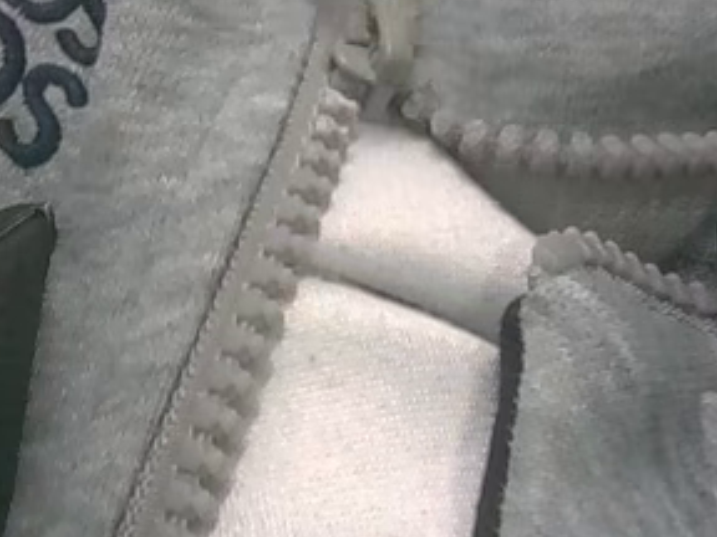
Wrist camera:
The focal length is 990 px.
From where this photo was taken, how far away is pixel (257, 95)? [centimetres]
Roughly 10.2 cm

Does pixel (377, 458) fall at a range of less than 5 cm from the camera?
No

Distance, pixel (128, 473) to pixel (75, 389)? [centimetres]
Roughly 1.0 cm

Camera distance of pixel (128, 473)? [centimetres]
Roughly 8.6 cm

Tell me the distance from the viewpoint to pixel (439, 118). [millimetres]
Roughly 106 mm

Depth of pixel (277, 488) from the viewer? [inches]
Roughly 3.5 in

